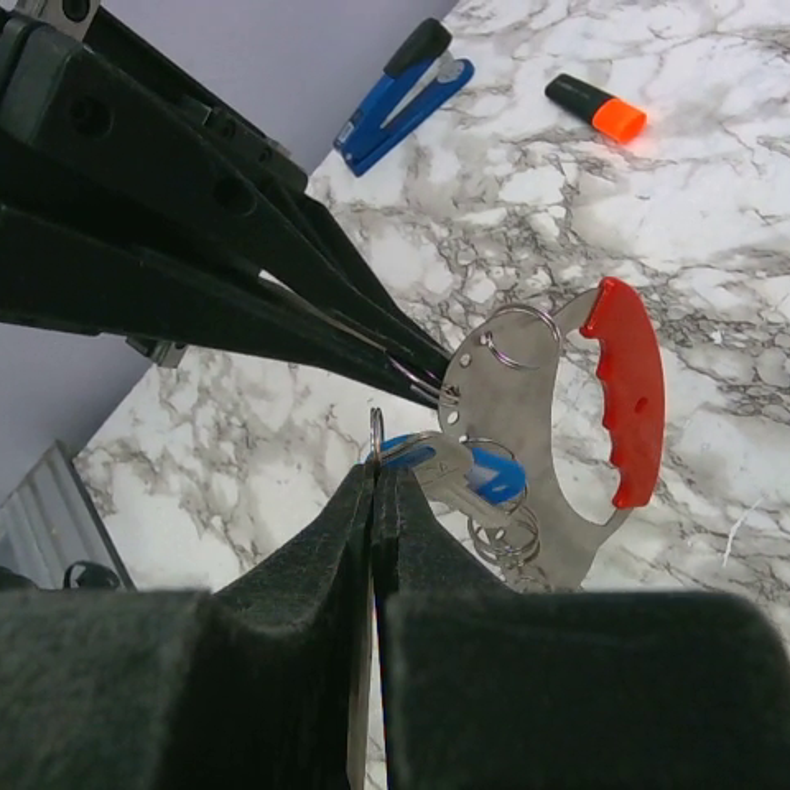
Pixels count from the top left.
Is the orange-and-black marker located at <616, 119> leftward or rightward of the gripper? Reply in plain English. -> Right, as far as I can tell.
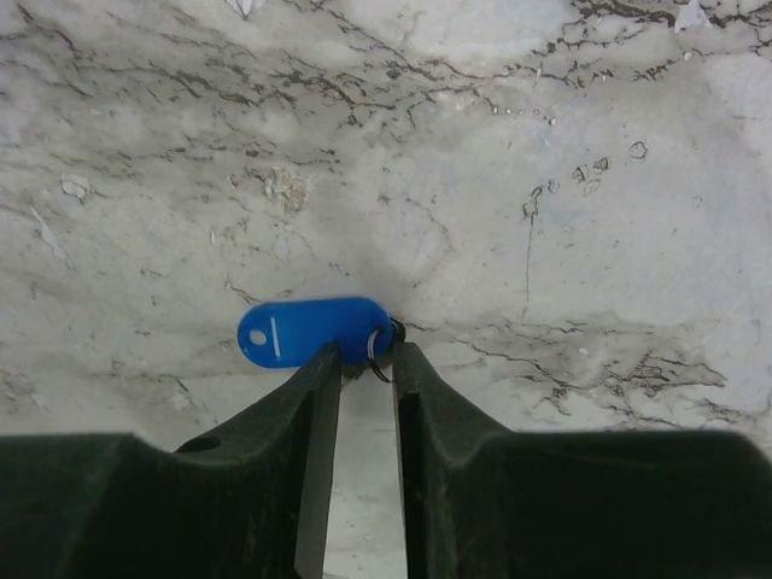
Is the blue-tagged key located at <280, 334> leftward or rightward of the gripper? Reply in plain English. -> Left, as far as I can tell.
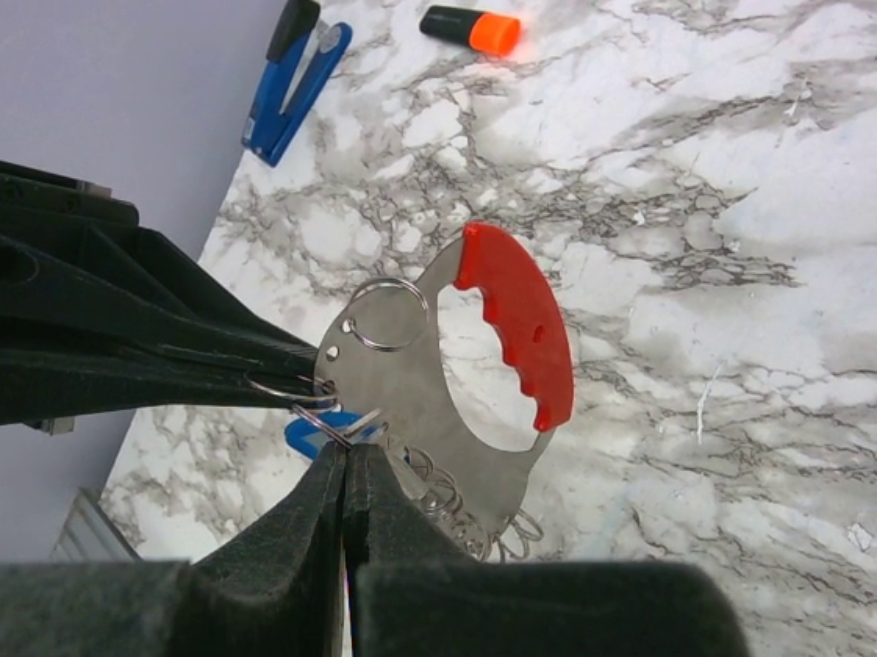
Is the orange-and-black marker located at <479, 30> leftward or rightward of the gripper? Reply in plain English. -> Right, as far as I can tell.
